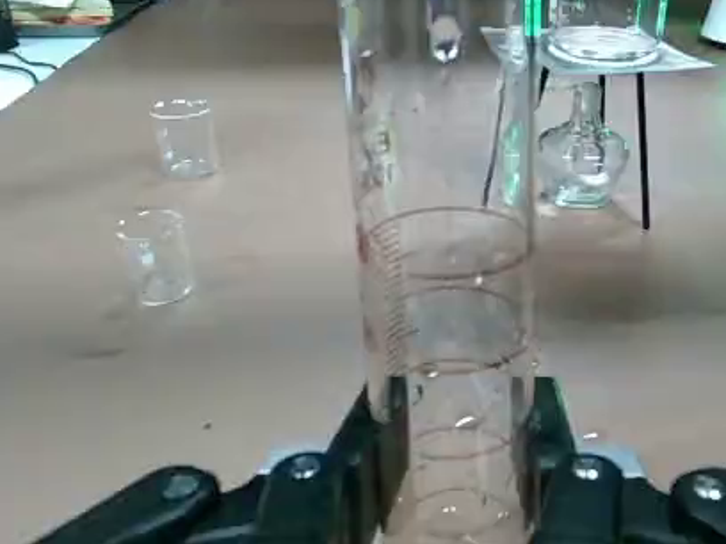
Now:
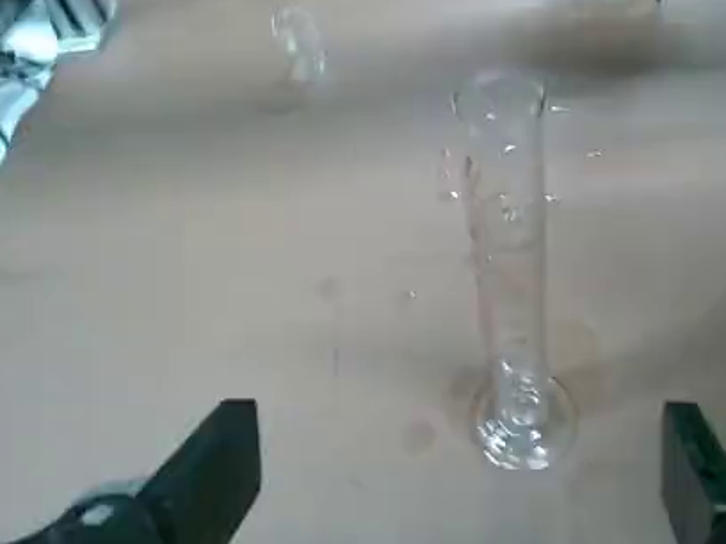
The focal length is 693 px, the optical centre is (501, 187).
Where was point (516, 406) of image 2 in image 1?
out of view
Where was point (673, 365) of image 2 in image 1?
out of view
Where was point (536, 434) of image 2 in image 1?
out of view
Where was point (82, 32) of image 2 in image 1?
out of view
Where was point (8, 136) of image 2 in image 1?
out of view
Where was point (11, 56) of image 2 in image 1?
out of view
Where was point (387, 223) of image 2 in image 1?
out of view
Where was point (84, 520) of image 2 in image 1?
on the gripper
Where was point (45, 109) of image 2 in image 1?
out of view
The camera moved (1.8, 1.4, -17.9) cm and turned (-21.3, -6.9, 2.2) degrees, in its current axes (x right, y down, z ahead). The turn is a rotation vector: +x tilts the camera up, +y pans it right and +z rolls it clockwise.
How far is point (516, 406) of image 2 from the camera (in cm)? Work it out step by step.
Match in image 1: out of view, so can't triangulate
Estimated depth ~ 39.5 cm
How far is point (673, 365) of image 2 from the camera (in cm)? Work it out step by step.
Match in image 1: out of view, so can't triangulate
Estimated depth ~ 41.4 cm
